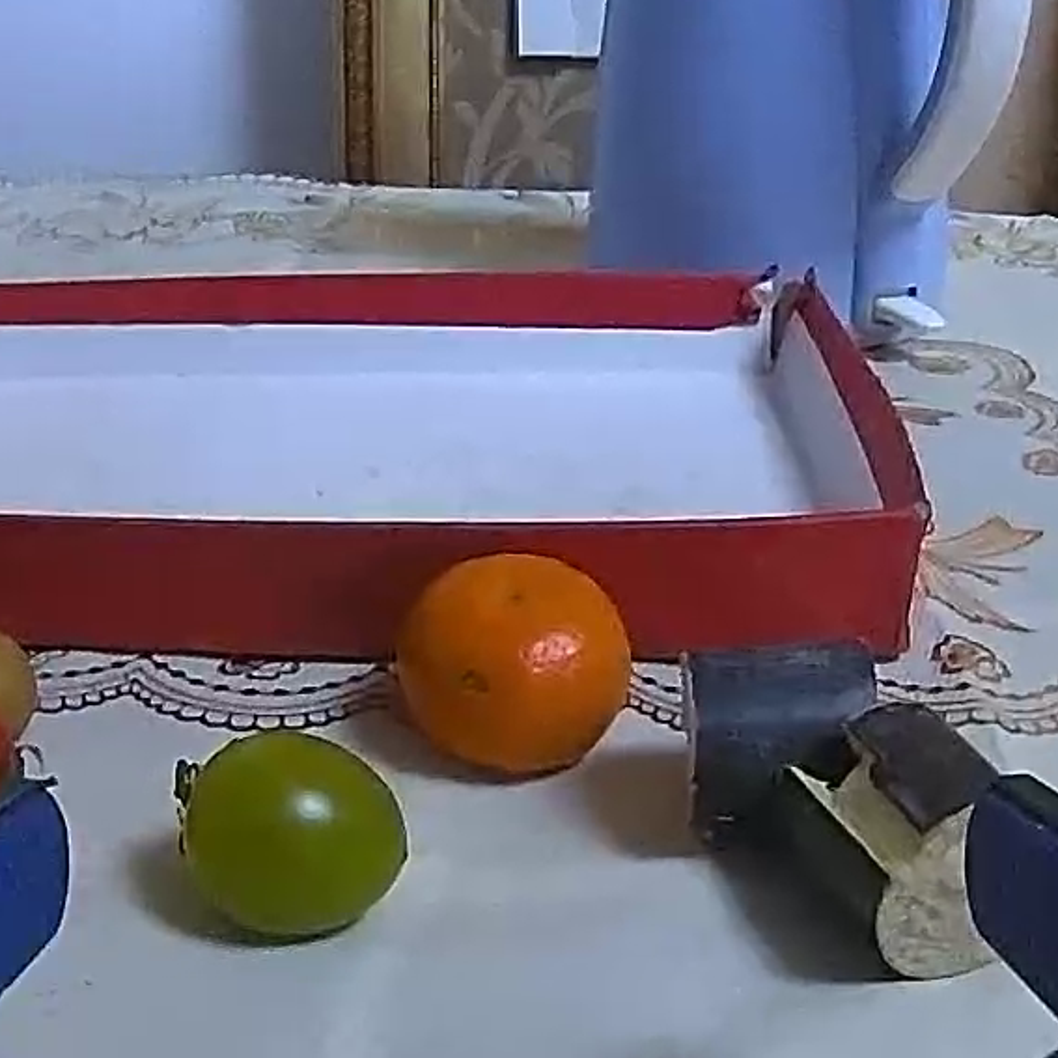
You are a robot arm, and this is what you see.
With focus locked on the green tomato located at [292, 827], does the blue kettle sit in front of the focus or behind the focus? behind the focus
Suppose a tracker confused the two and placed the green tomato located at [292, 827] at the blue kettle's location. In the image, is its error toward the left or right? right
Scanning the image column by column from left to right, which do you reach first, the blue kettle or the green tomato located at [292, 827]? the green tomato
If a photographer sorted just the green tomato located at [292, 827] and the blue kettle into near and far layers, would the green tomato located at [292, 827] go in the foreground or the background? the foreground
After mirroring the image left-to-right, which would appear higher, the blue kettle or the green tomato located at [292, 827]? the blue kettle
